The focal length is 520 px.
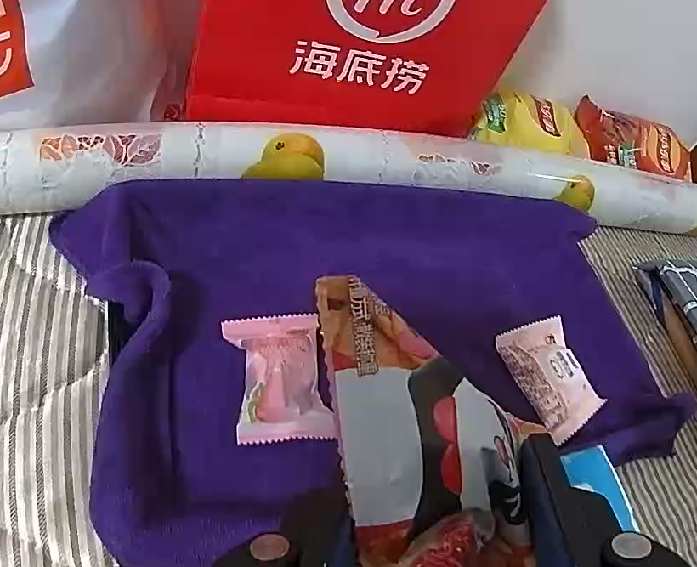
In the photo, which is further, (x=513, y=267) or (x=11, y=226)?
(x=513, y=267)

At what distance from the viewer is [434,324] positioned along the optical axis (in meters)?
0.328

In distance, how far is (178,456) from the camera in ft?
0.757

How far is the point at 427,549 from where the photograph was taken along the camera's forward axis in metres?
0.089

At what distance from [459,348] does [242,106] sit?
8.67 inches

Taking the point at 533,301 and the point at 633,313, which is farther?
the point at 633,313

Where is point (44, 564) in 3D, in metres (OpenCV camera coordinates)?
(-0.146, 0.121, 0.184)

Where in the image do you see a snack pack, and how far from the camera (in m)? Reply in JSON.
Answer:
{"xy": [406, 448], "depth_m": 0.095}

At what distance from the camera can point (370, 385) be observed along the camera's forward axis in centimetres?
10.0

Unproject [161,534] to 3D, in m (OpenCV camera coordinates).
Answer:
(-0.077, 0.094, 0.178)

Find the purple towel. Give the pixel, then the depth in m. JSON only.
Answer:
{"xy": [321, 252], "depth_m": 0.338}

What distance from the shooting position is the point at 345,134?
1.083ft

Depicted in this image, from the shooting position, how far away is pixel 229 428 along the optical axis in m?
0.249

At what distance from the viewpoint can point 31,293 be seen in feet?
0.871

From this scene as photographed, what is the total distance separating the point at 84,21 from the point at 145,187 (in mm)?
107

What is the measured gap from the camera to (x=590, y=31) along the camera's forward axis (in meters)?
0.457

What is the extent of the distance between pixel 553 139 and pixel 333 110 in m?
0.230

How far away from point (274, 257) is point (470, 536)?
25.2 cm

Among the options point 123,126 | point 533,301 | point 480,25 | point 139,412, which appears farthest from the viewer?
point 533,301
